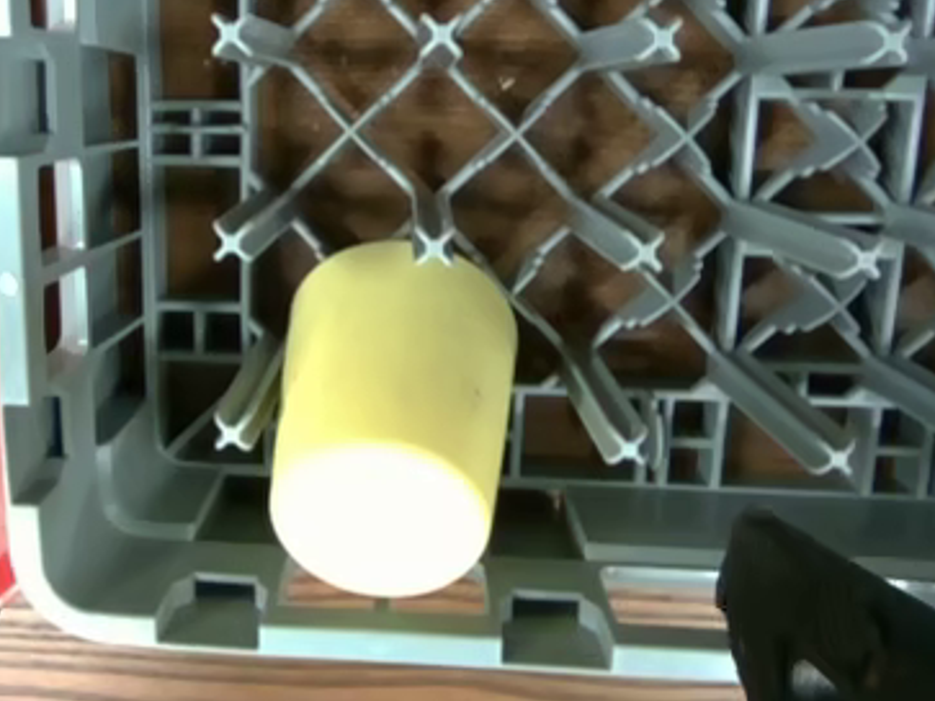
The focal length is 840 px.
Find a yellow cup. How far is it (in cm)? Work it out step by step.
Location: (397, 377)
Opposite edges: (284, 406), (504, 434)
Size in the image = √((504 - 284)² + (434 - 406)²) = 222 px
Real size ≈ 6.0 cm
Depth = focal length × real size / size in the image = 840 × 6.0 / 222 = 22.7 cm
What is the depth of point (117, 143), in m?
0.270
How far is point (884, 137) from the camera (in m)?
0.276
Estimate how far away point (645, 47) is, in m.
0.200
